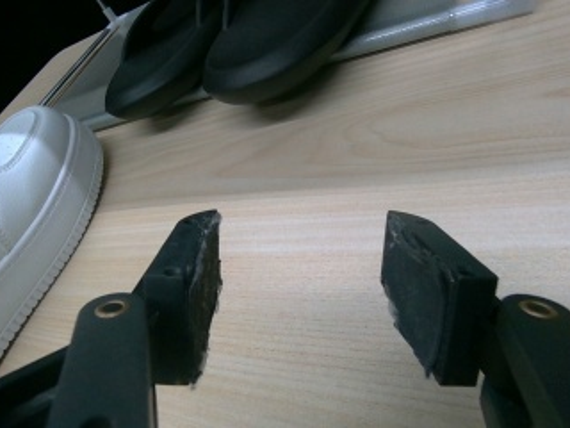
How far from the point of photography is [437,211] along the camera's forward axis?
0.146 meters

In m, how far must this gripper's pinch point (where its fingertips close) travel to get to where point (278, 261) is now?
0.054

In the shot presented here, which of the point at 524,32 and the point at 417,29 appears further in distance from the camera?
the point at 417,29

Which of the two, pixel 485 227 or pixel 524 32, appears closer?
pixel 485 227

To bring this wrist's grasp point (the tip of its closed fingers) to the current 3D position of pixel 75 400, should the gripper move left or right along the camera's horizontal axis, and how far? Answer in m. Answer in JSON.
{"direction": "left", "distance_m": 0.031}

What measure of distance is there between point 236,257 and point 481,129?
11.7 cm

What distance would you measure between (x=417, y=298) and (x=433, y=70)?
15.0 cm

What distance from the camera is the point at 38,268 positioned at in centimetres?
22.0

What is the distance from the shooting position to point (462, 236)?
0.137 metres

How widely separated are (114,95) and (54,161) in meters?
0.061

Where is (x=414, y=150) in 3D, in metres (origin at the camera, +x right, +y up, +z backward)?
(0.055, 0.027, -0.169)

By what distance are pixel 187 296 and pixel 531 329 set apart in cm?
5.8

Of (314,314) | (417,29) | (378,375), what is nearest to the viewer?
(378,375)

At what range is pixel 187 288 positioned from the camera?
2.82 inches

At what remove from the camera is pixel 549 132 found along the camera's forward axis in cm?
14.6

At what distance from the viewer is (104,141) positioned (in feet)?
1.056

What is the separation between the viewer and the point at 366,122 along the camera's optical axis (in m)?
0.193

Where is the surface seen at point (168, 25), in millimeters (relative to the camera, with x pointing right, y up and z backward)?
(-102, 163, -331)

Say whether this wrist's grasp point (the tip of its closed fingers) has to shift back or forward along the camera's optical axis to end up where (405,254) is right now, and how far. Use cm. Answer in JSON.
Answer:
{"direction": "back", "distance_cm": 2.6}

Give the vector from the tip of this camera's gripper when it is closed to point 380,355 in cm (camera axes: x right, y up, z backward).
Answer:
(2.6, -3.9, -1.1)

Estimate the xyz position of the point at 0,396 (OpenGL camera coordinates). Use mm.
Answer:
(-44, -28, -58)

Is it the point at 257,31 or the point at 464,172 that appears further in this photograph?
the point at 257,31

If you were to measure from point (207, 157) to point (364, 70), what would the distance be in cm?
10.4

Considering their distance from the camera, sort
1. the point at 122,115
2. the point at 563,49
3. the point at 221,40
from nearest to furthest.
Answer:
the point at 563,49 < the point at 221,40 < the point at 122,115

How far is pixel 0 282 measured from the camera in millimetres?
204

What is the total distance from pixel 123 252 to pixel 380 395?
0.521 feet

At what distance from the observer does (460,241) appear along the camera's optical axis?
0.136m
